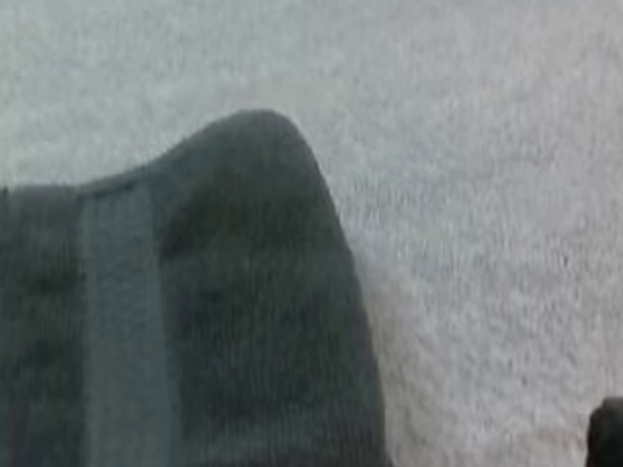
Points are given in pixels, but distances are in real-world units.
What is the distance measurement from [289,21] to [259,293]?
127 mm

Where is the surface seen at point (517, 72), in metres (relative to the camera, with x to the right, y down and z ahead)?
(0.062, -0.049, 0.383)

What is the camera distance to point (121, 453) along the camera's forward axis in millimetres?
281

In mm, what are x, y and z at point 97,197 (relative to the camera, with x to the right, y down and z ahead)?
(-57, -10, 331)

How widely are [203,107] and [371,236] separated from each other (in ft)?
0.23

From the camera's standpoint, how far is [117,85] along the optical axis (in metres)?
0.39

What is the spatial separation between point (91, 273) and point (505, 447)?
0.11 metres

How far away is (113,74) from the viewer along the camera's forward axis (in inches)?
15.31

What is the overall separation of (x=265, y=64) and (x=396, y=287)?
90 mm

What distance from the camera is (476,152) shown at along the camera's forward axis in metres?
0.37

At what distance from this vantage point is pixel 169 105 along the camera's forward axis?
38.3 centimetres

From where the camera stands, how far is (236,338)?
11.58 inches

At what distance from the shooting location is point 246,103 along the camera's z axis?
38.2 cm

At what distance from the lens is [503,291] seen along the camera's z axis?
34.2cm

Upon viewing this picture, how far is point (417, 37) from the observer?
392 mm

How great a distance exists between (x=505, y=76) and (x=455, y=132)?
0.084 ft

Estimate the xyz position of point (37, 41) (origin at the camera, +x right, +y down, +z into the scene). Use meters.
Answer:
(-0.088, -0.062, 0.396)

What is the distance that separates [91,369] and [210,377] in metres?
0.03
